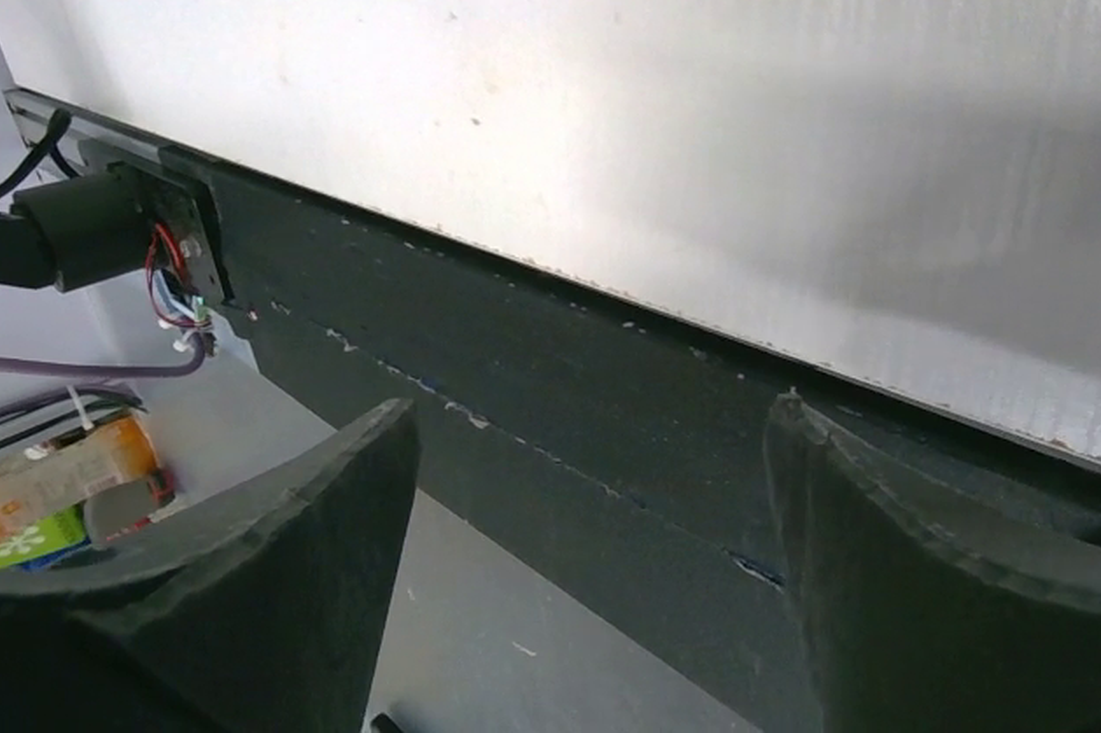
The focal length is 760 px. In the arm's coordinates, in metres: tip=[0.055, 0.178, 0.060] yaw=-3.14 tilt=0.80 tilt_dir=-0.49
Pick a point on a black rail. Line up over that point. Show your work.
Black rail: pixel (520, 366)
Where the gripper would land: (733, 315)
Gap right in the image ≈ -0.081 m
Gap up in the image ≈ -0.053 m
Image right, in the arm's axes = (cos(yaw), sin(yaw)) = (cos(-3.14), sin(-3.14)) = (-1.000, -0.002)
Image up, in the arm's axes = (-sin(yaw), cos(yaw)) = (0.002, -1.000)
Move = gap right · image right + gap up · image up = -0.081 · (-1.000, -0.002) + (-0.053) · (0.002, -1.000) = (0.081, 0.053) m
Goal = tip + move = (0.055, 0.178) + (0.081, 0.053) = (0.136, 0.231) m
Length of the move = √(0.081² + 0.053²) = 0.097 m
Lined up already (within 0.02 m)? 0.097 ≥ 0.02, so no
